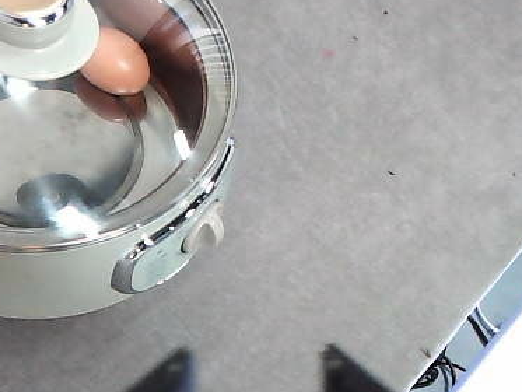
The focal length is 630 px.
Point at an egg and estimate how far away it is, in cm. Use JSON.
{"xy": [118, 59], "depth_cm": 45.1}
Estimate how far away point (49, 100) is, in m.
0.483
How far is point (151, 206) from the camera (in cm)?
35.3
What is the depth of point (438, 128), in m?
0.591
